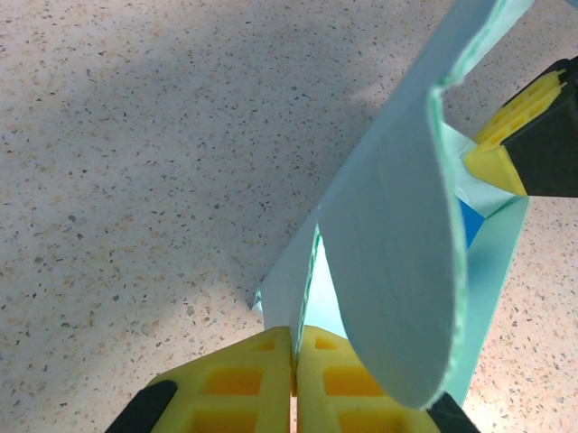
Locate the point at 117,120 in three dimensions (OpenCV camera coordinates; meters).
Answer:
(-0.109, -0.061, 0.222)

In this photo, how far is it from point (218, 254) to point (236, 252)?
0.034ft

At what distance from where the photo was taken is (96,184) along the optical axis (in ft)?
0.669

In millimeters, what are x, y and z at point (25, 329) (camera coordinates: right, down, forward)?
(-129, 56, 171)

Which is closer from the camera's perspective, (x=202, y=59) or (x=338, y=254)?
(x=338, y=254)

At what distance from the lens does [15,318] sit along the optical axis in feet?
0.564

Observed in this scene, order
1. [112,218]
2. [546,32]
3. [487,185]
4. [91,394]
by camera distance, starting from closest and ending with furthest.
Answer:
[91,394] < [112,218] < [487,185] < [546,32]

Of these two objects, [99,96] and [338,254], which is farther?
[99,96]

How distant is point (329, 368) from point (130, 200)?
0.173m

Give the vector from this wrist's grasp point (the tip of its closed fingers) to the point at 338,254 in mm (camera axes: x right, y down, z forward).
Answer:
(9, -26, -20)

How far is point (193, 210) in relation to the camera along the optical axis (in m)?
0.210

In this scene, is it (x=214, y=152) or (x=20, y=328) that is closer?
(x=20, y=328)

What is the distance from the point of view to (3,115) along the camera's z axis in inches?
8.19

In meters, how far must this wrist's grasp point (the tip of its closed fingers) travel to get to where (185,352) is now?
0.110

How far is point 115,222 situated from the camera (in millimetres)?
198

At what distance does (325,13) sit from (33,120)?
0.768 feet

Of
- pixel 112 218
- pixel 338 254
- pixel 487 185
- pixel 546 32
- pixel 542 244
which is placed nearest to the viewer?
pixel 338 254

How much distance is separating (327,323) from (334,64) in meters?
0.197

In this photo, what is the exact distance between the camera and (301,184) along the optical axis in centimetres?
23.1

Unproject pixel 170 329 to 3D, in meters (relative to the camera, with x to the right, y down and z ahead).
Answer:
(-0.062, 0.060, 0.184)

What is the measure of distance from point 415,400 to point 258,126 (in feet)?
0.704

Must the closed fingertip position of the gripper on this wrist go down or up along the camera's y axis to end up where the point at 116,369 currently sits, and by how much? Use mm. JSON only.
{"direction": "down", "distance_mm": 42}

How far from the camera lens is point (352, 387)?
7.1cm

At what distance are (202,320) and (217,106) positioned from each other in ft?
0.462

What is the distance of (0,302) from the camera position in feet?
0.567

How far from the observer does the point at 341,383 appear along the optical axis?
71mm

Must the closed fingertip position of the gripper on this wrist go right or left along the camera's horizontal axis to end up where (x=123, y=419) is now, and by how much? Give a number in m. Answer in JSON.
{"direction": "left", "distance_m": 0.027}
